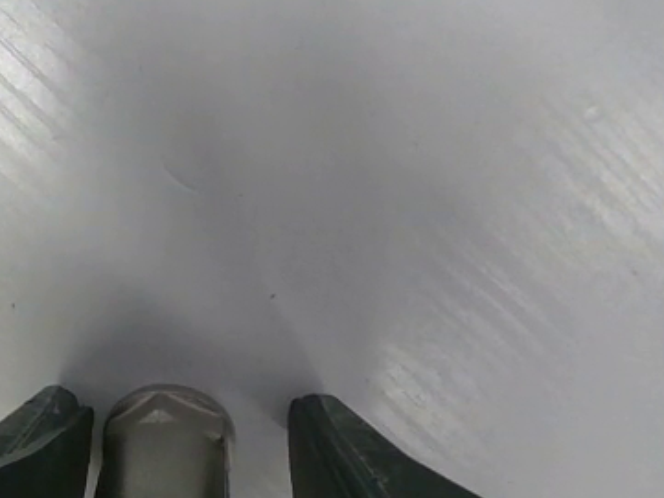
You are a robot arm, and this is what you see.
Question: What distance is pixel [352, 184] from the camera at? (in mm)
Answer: 136 mm.

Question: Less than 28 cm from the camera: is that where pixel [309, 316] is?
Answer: yes

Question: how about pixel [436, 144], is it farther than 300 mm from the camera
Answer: no

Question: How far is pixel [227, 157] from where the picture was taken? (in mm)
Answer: Looks like 132 mm.

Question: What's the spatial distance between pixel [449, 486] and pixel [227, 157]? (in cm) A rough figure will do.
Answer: Approximately 6 cm.

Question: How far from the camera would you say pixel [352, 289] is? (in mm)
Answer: Pixel [352, 289] sits about 143 mm away.

